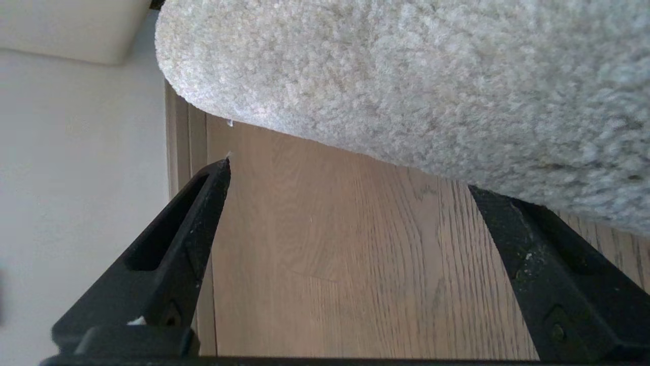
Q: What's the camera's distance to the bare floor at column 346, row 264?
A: 35.2cm
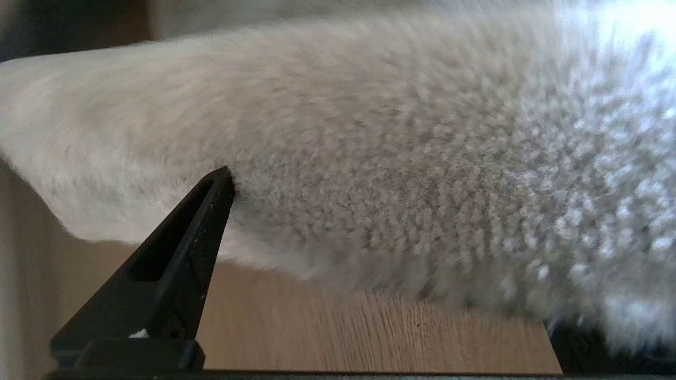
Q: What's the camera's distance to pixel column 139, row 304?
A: 6.6cm
